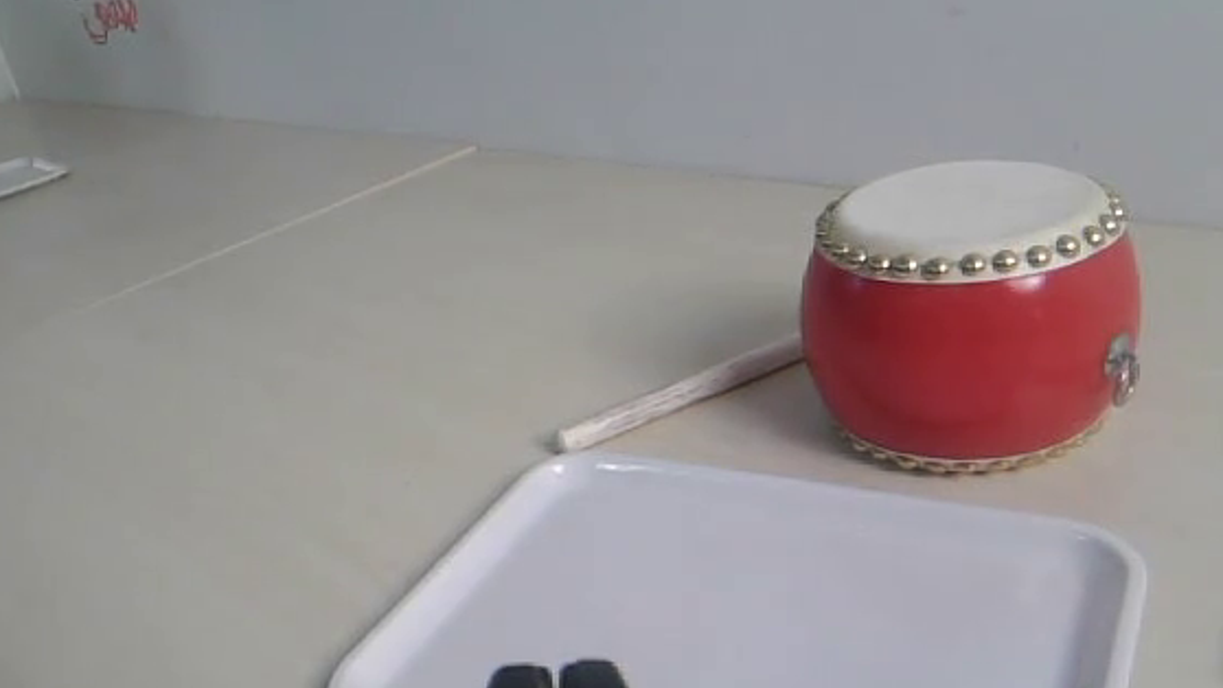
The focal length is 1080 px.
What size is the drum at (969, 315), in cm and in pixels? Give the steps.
Actual size ≈ 14.2 cm
Endpoints: (969, 163), (969, 469)
Size in the image = 469 − 163 = 306 px
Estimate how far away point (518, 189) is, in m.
0.96
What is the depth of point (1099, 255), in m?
0.43
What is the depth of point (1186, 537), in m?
0.42
